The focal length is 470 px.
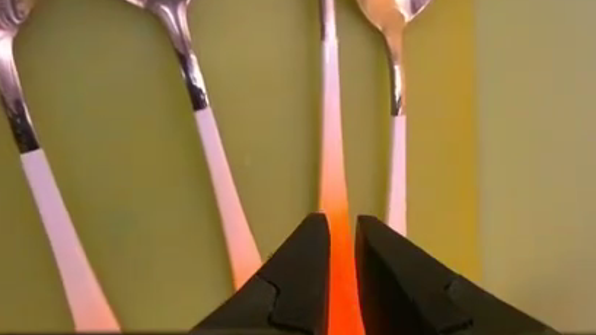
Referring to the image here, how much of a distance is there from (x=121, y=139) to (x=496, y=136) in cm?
13.0

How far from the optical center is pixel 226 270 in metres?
0.14

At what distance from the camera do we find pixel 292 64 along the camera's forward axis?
0.13m

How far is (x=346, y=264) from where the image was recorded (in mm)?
145

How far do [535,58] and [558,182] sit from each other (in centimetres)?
5.8

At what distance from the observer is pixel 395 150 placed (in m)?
0.15

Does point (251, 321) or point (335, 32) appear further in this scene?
point (335, 32)

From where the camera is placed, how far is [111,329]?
0.12 meters

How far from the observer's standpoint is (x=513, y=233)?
193 mm

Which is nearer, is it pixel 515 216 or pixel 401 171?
pixel 401 171

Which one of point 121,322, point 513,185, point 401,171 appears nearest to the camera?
point 121,322

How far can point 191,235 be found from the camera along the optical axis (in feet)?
0.42

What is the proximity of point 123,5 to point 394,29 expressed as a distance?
2.85 inches

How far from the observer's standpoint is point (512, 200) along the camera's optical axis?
18.7 centimetres

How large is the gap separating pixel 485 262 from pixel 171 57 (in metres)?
0.15

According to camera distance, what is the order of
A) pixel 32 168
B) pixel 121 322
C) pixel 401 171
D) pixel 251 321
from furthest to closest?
pixel 401 171 → pixel 121 322 → pixel 32 168 → pixel 251 321

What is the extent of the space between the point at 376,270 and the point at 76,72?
0.08m

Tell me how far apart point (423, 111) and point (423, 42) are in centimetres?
2.2

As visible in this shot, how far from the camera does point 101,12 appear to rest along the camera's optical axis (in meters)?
0.10

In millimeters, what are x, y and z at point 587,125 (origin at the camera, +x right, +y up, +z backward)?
(122, 17, -196)

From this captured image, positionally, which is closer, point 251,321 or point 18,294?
point 251,321

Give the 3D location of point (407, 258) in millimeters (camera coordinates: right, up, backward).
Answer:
(19, -15, -81)

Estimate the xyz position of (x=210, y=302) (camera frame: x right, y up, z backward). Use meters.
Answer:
(-0.025, -0.039, -0.137)
